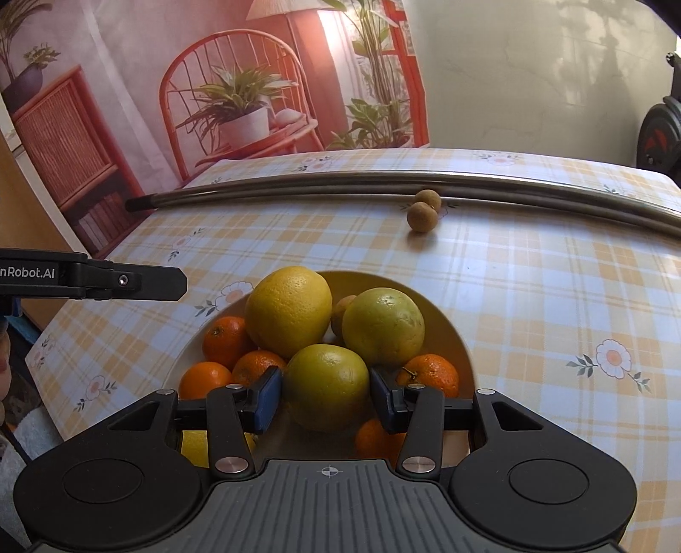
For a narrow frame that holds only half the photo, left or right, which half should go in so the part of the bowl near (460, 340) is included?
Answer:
Right.
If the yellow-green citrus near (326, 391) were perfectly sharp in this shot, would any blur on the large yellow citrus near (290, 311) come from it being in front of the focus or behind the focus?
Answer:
Behind the focus.
